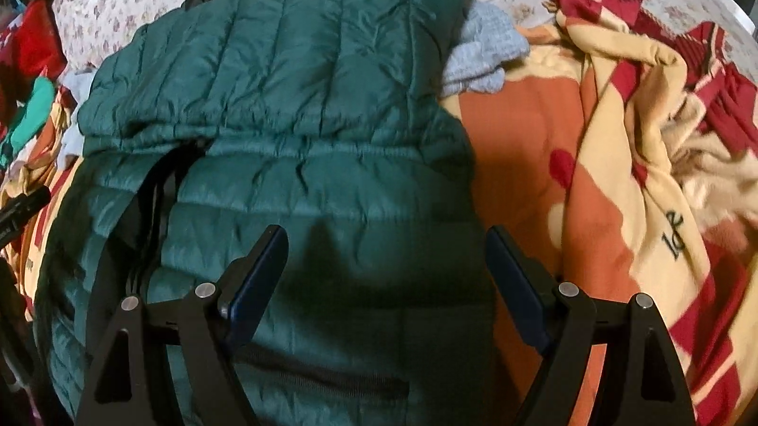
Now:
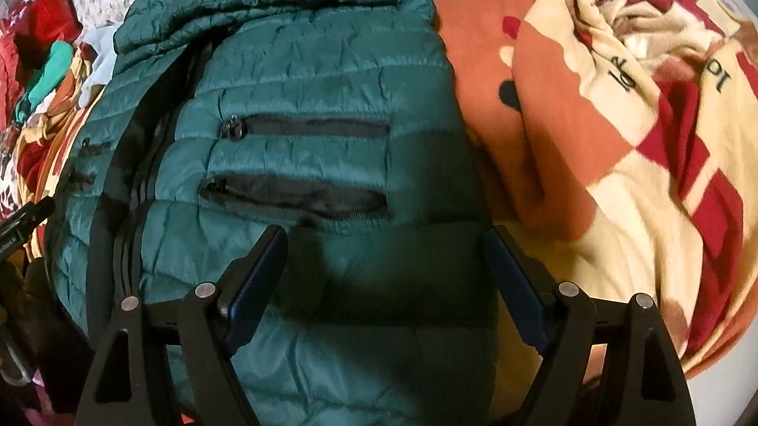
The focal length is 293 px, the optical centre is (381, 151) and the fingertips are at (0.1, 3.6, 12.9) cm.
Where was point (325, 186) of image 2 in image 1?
out of view
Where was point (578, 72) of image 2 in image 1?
[633, 246]
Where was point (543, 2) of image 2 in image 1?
[599, 128]
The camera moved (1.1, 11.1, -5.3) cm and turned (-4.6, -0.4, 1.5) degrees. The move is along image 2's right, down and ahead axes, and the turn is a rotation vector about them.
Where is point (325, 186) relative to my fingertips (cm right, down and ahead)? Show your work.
Match in image 1: out of view, so can't triangulate
Depth: about 14.2 cm
Right of the camera = (x - centre x) * depth / focal length = (325 - 381) * 14.2 / 293 = -2.7 cm
Down from the camera = (y - centre y) * depth / focal length = (186 - 151) * 14.2 / 293 = 1.7 cm
From the fingertips = (right, down, depth) - fingertips = (-2.7, 1.7, 14.2) - (0.1, 3.6, 12.9) = (-2.8, -1.9, 1.3) cm
Between the fingers? no
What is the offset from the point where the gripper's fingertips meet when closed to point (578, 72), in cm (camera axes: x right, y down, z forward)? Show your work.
Match in image 1: (633, 246)
Lens distortion: too large to triangulate
Depth: about 19.2 cm
Right of the camera: about 16.0 cm
Down from the camera: about -6.4 cm
From the fingertips = (right, down, depth) - fingertips = (16.0, -6.4, 19.2) - (0.1, 3.6, 12.9) = (15.9, -10.0, 6.3) cm
Between the fingers? no
